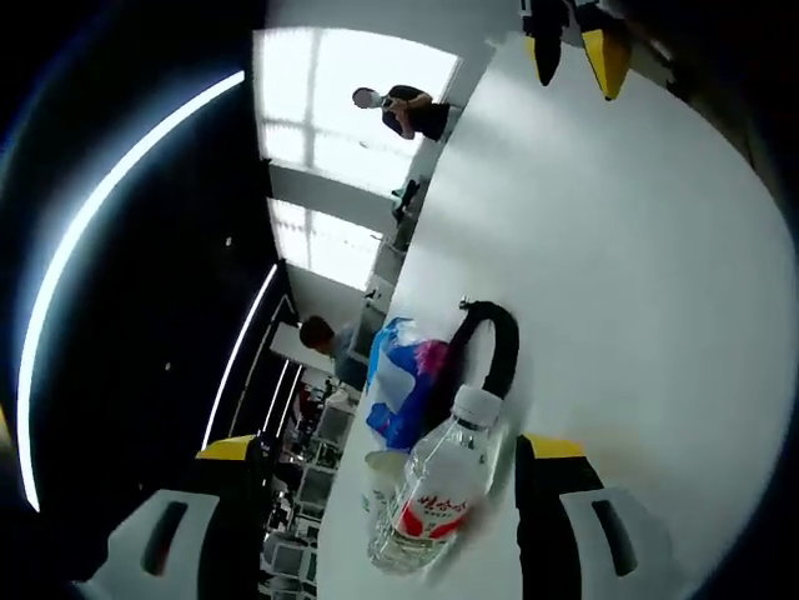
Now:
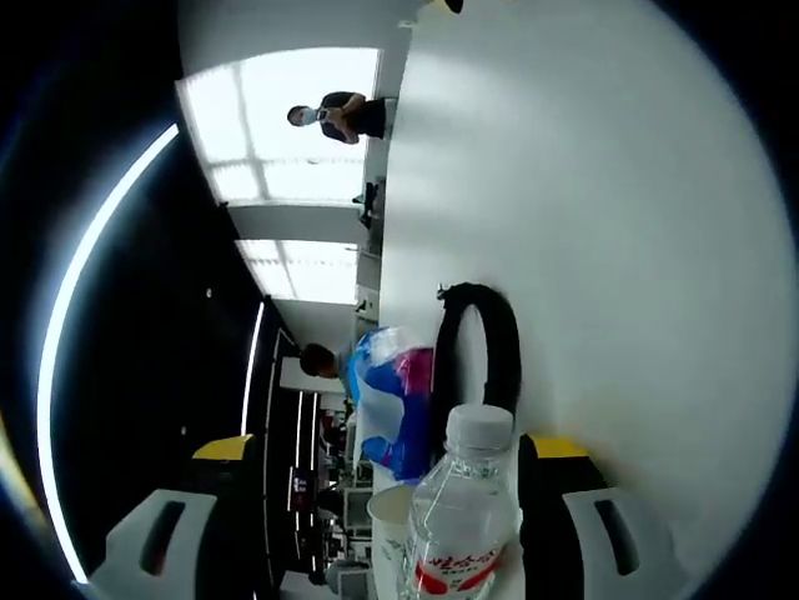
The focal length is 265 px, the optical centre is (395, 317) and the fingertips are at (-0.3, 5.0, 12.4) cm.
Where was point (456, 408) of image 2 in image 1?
[464, 385]
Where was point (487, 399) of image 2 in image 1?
[485, 387]
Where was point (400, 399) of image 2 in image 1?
[413, 377]
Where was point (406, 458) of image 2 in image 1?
[402, 428]
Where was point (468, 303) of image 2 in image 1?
[487, 317]
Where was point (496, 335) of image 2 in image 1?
[503, 344]
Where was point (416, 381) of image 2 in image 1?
[430, 366]
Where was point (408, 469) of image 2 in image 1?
[400, 439]
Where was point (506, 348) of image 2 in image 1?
[508, 355]
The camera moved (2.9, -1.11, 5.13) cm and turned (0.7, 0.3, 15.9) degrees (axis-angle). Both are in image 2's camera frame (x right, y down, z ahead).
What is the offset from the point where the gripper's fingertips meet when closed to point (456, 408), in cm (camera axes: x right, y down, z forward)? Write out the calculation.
Match in image 1: (464, 385)
Lens distortion: small
Corrected for the turn = (464, 385) rotated by (-0.7, -0.3, -15.9) degrees = (479, 367)
Disparity in y = 367 - 408 = -41 px
Pixels from centre = 367 - 317 = 50 px
Depth = (focal length * move down - pixels from centre * move ahead) / disparity = (265 * (-1.11) - 50 * 5.13) / (-41) = (-294.15 - 256.5) / (-41) = -550.65 / (-41) = 13.4 cm
Right of the camera ~ 3.3 cm
Down from the camera ~ 4.9 cm
Offset = (right, down, depth) - fingertips = (3.3, 4.9, 13.4) - (-0.3, 5.0, 12.4) = (3.6, -0.1, 1.0) cm
If I closed now, would that point be between the fingertips? maybe
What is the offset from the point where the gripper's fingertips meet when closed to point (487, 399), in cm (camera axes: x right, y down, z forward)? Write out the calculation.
Match in image 1: (485, 387)
Lens distortion: small
Corrected for the turn = (485, 387) rotated by (-0.7, -0.3, -15.9) degrees = (500, 363)
Disparity in y = 363 - 399 = -36 px
Pixels from centre = 363 - 317 = 46 px
Depth = (focal length * move down - pixels from centre * move ahead) / disparity = (265 * (-1.11) - 46 * 5.13) / (-36) = (-294.15 - 235.98) / (-36) = -530.13 / (-36) = 14.7 cm
Right of the camera ~ 5.5 cm
Down from the camera ~ 4.9 cm
Offset = (right, down, depth) - fingertips = (5.5, 4.9, 14.7) - (-0.3, 5.0, 12.4) = (5.8, -0.1, 2.3) cm
If I closed now, would that point be between the fingertips? no
